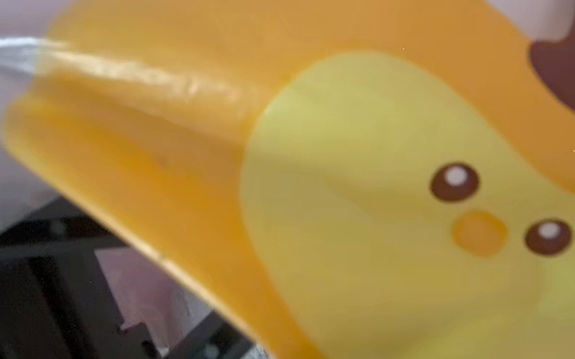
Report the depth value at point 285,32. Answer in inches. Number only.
2.5

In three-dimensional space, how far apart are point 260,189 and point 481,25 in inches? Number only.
1.5

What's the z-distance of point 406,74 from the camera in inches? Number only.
2.5

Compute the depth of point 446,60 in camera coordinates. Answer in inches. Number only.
2.6

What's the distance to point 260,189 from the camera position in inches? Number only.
2.5

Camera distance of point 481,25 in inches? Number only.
2.6

